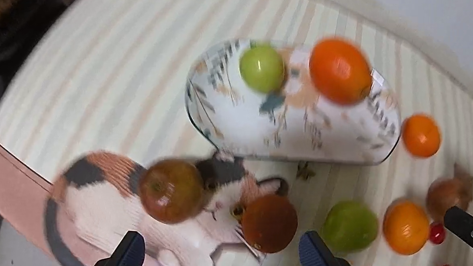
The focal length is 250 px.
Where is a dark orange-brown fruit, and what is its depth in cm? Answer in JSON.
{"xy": [269, 223], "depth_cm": 21.0}
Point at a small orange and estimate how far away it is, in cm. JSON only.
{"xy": [404, 228], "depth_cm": 20.9}
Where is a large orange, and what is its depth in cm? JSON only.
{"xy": [340, 71], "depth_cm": 22.5}
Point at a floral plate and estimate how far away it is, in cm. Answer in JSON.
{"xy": [293, 121], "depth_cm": 27.7}
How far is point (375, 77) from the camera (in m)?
0.275
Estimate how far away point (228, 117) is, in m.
0.277
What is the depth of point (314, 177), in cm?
26.6
